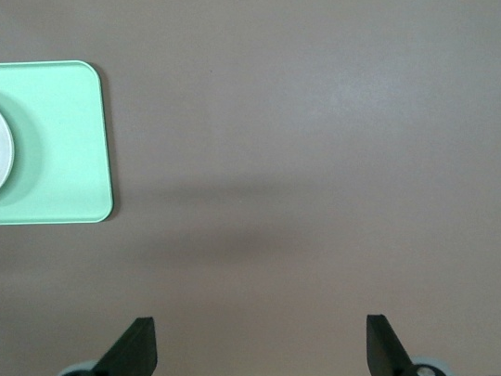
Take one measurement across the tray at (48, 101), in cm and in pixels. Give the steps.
True size ≈ 26.8 cm
Edges: (46, 62), (49, 222)
Size in pixels = √((49 - 46)² + (222 - 62)²) = 160 px
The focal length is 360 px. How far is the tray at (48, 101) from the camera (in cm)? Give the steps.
Depth = focal length × true size / size in pixels = 360 × 26.8 / 160 = 60.3 cm
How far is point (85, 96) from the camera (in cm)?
58.2
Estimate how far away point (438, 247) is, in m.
0.602
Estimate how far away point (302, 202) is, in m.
0.599
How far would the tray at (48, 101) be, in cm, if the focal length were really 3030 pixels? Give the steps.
Depth = focal length × true size / size in pixels = 3030 × 26.8 / 160 = 507.5 cm
